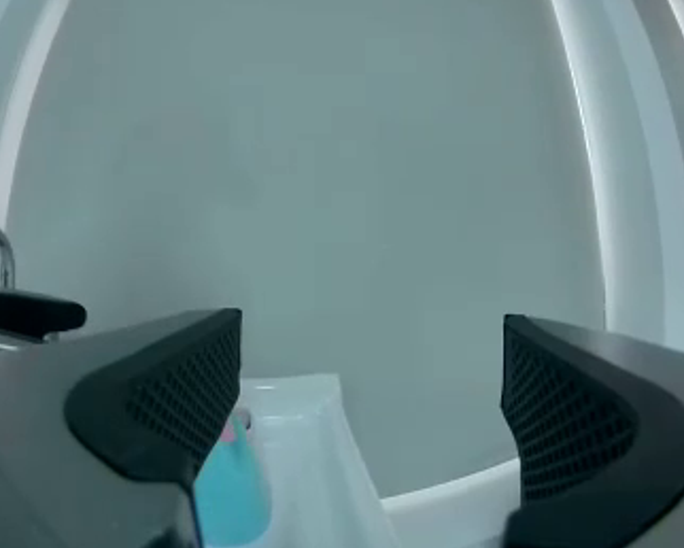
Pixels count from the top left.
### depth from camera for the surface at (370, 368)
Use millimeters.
677

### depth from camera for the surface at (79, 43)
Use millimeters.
530

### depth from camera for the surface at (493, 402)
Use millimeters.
724

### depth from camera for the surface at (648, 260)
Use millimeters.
605

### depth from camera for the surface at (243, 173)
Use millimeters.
611

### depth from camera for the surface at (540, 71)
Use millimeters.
663

